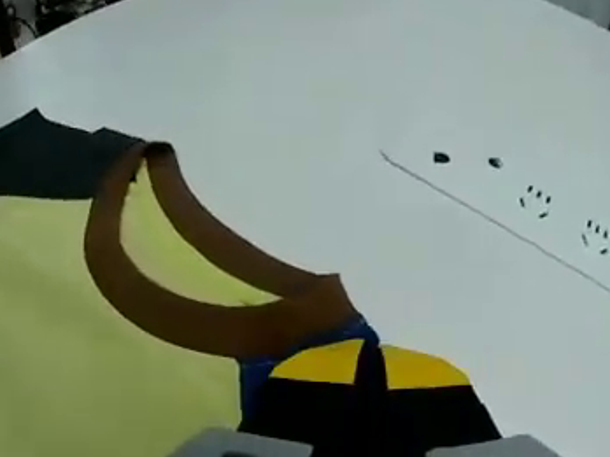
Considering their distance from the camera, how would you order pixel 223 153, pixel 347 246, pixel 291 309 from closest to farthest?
1. pixel 291 309
2. pixel 347 246
3. pixel 223 153

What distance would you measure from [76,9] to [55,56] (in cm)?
316.6

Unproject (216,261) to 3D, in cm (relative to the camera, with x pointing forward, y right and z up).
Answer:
(15.4, -3.8, -1.5)

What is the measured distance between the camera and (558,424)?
0.107 meters

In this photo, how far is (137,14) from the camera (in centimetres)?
35.7

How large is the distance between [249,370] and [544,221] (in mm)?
163

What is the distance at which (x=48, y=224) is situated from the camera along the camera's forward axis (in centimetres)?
16.4

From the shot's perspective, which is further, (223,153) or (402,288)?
(223,153)

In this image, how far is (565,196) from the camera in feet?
0.591

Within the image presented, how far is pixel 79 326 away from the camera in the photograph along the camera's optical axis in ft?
0.434

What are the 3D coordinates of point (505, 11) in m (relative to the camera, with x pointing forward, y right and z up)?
(0.396, 0.276, 0.302)

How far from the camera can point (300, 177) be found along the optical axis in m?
0.191

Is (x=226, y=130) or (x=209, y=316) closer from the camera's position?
(x=209, y=316)

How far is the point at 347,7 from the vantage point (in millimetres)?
353

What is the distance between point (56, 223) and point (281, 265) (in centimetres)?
12.3

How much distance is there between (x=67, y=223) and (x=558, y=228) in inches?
10.23

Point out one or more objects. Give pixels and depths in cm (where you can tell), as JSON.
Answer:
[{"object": "brown collar", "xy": [195, 281], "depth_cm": 14.8}, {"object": "blue sleeve", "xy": [255, 386]}, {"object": "power strip", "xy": [572, 246], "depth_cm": 15.9}]

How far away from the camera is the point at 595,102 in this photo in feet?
0.825
